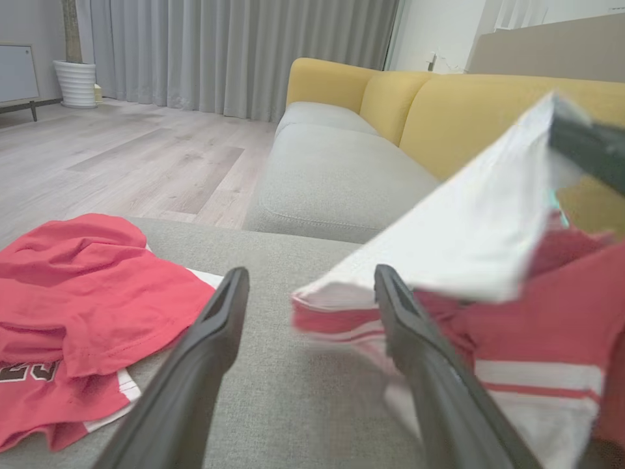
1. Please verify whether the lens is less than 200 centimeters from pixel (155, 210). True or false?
true
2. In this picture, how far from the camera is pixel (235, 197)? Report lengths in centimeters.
Close to 153.5 centimeters.
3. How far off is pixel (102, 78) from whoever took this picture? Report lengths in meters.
About 3.366 meters from the camera.
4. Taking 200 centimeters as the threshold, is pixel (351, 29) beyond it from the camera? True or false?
true
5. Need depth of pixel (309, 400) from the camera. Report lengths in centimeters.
Looks like 22.2 centimeters.
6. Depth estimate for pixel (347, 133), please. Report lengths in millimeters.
Depth: 1405 millimeters.
